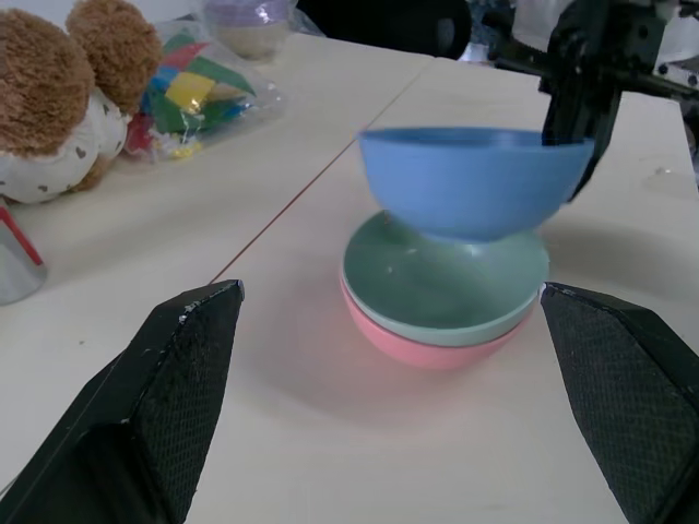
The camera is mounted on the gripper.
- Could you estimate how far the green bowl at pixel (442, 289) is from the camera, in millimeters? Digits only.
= 314
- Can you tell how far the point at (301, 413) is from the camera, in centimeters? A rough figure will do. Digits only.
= 26
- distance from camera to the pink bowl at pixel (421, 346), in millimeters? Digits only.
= 239
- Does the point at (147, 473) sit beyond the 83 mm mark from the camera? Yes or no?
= No
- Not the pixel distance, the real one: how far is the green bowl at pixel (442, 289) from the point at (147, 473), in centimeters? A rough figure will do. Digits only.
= 27
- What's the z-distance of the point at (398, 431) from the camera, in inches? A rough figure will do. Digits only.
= 10
